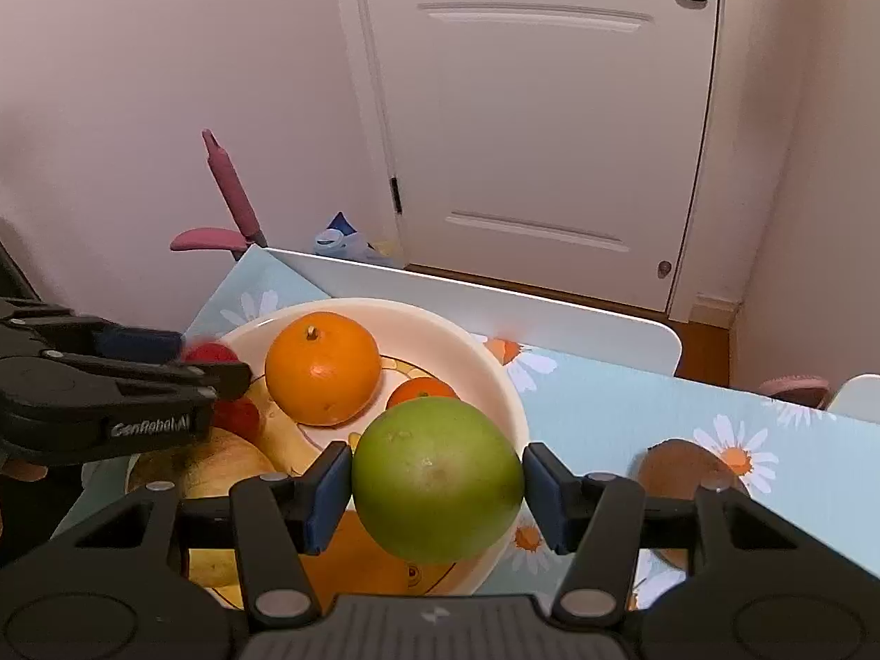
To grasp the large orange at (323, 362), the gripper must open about six centimetres.
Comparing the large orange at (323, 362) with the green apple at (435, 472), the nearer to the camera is the green apple.
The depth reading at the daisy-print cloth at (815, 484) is twenty-one centimetres.
